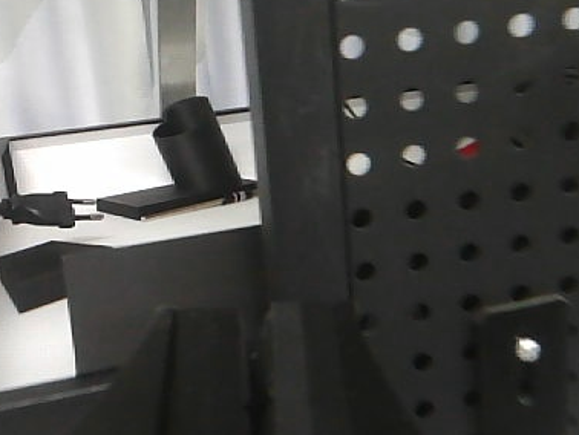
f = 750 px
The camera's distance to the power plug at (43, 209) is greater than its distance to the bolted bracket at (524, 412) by 7.4 in.
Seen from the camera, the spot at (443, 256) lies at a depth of 8.7 in.
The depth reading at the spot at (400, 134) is 8.1 in.
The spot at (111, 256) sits 10.3 in from the camera.
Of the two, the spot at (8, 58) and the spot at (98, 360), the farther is the spot at (8, 58).
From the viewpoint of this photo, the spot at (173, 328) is 4.0 in away.
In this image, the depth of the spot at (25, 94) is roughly 34.3 in.
